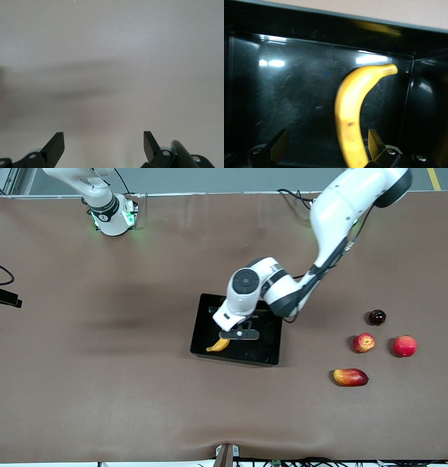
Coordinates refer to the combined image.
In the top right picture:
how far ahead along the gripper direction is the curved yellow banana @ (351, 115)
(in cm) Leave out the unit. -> 3.1
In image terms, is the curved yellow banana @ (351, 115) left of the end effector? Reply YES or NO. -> NO
